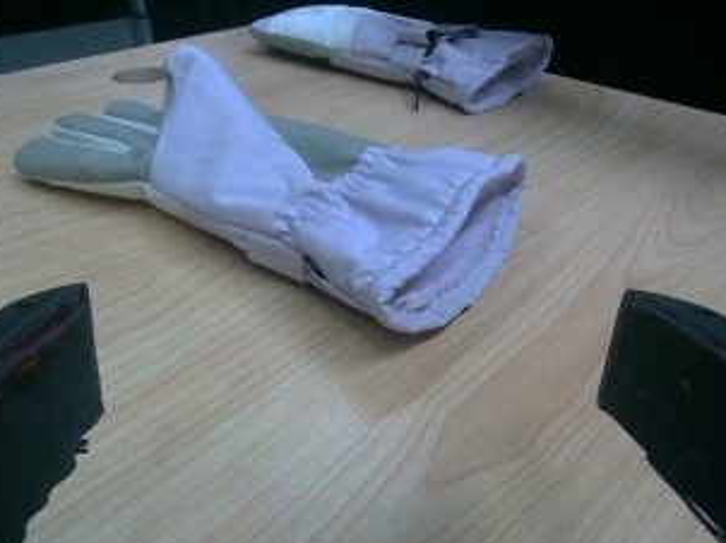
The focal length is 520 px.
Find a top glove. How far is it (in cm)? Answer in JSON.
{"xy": [474, 66], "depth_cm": 34.6}
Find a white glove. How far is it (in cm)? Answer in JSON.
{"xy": [383, 222], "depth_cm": 18.1}
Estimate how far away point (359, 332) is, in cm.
18.6
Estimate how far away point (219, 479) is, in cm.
14.0
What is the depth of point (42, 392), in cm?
7.3
